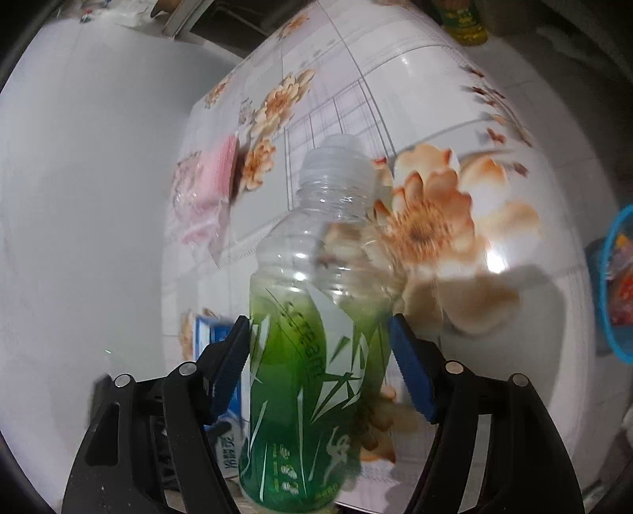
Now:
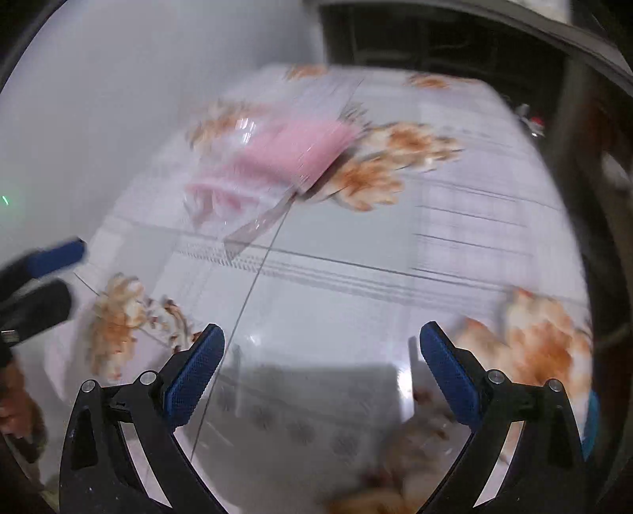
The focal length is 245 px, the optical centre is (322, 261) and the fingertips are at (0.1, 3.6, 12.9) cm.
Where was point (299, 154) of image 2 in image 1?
[211, 182]
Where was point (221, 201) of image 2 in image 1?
[197, 237]
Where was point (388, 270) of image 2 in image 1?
[278, 217]
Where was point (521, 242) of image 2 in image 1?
[366, 119]
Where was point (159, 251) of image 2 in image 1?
[192, 286]
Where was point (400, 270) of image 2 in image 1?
[284, 212]
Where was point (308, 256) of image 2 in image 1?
[244, 237]
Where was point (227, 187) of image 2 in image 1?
[193, 228]
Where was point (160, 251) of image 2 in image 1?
[192, 286]
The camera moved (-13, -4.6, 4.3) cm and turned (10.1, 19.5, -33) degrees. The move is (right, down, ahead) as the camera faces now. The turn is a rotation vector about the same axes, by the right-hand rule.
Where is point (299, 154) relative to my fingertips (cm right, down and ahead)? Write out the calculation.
In image 1: (211, 182)
Lens distortion: significant, but it mostly cancels in the depth
Without the rotation = (211, 182) rotated by (-10.1, -19.5, 33) degrees = (169, 137)
Parallax in x = 169 − 299 = -130 px
Pixels from centre = 169 − 322 = -153 px
Depth = (focal length × move right − pixels from centre × move ahead) / parallax = (245 × (-13) − (-153) × 4.3) / (-130) = (-3185 − (-657.9)) / (-130) = -2527.1 / (-130) = 19.4 cm
Right of the camera ≈ -2.0 cm
Down from the camera ≈ -9.0 cm
From the fingertips = (right, down, depth) − fingertips = (-2.0, -9.0, 19.4) − (0.1, 3.6, 12.9) = (-2.1, -12.6, 6.5) cm
Between the fingers? no
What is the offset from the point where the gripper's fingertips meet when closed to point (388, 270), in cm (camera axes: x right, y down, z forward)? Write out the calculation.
In image 1: (278, 217)
Lens distortion: small
Without the rotation = (278, 217) rotated by (-10.1, -19.5, 33) degrees = (213, 213)
Parallax in x = 213 − 388 = -175 px
Pixels from centre = 213 − 322 = -109 px
Depth = (focal length × move right − pixels from centre × move ahead) / parallax = (245 × (-13) − (-109) × 4.3) / (-175) = (-3185 − (-468.7)) / (-175) = -2716.3 / (-175) = 15.5 cm
Right of the camera = (x − centre x) × depth / focal length = (388 − 322) × 15.5 / 245 = 4.2 cm
Down from the camera = (y − centre y) × depth / focal length = (270 − 261) × 15.5 / 245 = 0.6 cm
From the fingertips = (right, down, depth) − fingertips = (4.2, 0.6, 15.5) − (0.1, 3.6, 12.9) = (4.1, -3.0, 2.6) cm
Between the fingers? no
